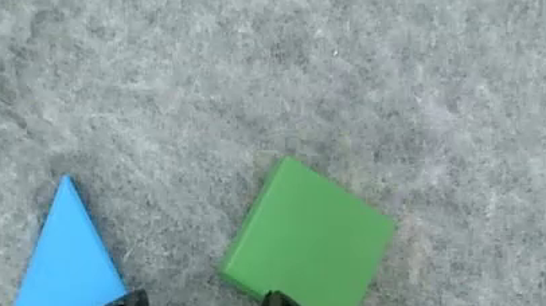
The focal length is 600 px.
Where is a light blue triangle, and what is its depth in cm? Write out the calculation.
Location: (71, 270)
Edges: (35, 243), (118, 273)
Apparent size = √((118 - 35)² + (273 - 243)²) = 88 px
Real size ≈ 2.0 cm
Depth = focal length · real size / apparent size = 600 · 2.0 / 88 = 13.6 cm
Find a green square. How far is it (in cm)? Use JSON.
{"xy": [311, 244], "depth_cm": 15.3}
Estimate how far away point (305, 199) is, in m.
0.15
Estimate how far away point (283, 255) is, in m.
0.15
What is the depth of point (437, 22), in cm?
18.7
